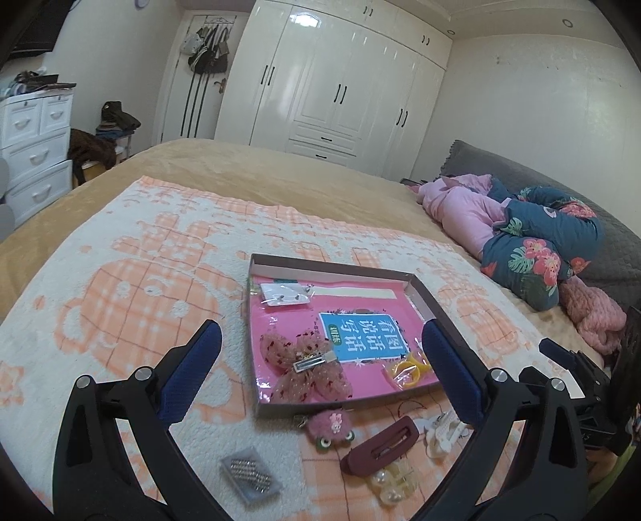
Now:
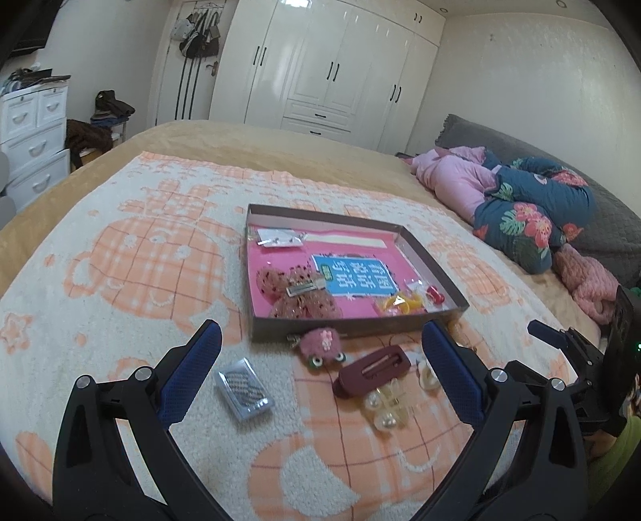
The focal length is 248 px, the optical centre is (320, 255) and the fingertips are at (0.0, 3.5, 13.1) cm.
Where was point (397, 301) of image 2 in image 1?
[407, 367]
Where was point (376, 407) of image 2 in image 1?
[383, 484]
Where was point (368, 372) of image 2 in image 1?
[376, 452]
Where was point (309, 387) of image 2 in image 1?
[316, 466]
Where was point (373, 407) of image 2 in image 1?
[379, 483]
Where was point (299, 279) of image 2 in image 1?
[307, 351]
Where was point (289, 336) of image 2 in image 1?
[296, 416]
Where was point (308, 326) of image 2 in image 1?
[317, 408]
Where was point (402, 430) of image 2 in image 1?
[407, 499]
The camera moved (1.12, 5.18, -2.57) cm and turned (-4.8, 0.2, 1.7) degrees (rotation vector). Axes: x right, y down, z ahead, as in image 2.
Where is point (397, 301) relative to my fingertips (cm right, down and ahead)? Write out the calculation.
In image 1: (407, 367)
Lens distortion: too large to triangulate
Depth ≈ 31.1 cm
Right of the camera ≈ 10.2 cm
Down from the camera ≈ 6.1 cm
From the fingertips = (right, down, depth) - fingertips = (10.2, 6.1, 31.1) - (0.0, 3.5, 13.1) = (10.2, 2.6, 18.0) cm
Between the fingers? no
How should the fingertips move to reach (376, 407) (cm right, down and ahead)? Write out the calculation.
In image 1: (383, 484)
Lens distortion: too large to triangulate
Depth ≈ 17.6 cm
Right of the camera ≈ 4.7 cm
Down from the camera ≈ 12.9 cm
From the fingertips = (right, down, depth) - fingertips = (4.7, 12.9, 17.6) - (0.0, 3.5, 13.1) = (4.7, 9.4, 4.5) cm
Between the fingers? no
